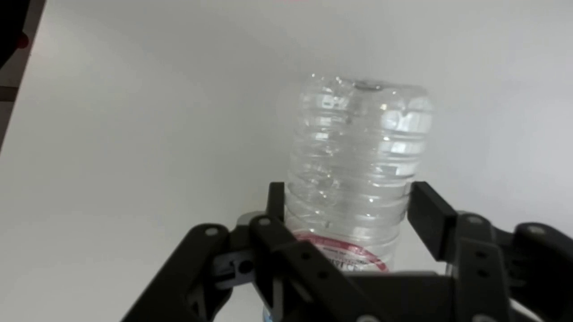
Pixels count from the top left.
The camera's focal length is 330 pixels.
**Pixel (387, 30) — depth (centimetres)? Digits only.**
18.2

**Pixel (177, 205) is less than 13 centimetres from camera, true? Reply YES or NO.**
NO.

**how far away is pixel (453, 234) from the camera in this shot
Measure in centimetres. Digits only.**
12.5

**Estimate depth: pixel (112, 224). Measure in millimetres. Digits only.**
218

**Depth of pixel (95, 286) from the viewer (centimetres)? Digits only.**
22.8

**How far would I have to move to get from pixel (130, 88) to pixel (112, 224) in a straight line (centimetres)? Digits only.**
9.0

